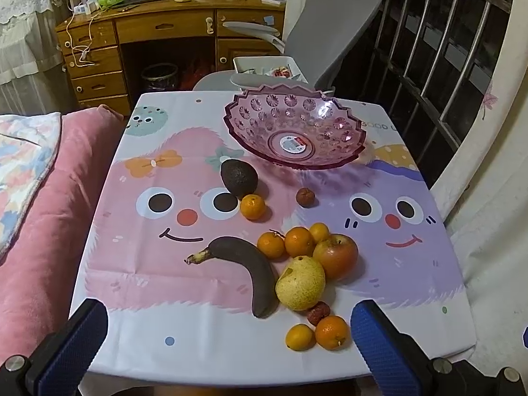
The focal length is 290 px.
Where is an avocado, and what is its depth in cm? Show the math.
Position in the image: (239, 175)
Edges: (232, 159), (247, 194)
Size in pixels = sqrt((247 - 232)**2 + (194 - 159)**2) = 38 px
Real size ~ 6.4 cm
Distance = focal length * real size / size in pixels = 290 * 6.4 / 38 = 48.8 cm
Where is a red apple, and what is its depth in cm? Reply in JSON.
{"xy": [336, 252], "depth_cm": 37.2}
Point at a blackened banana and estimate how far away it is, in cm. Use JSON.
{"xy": [236, 250], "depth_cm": 40.9}
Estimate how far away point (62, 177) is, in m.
0.706
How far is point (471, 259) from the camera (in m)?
0.370
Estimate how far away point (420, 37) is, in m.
0.582
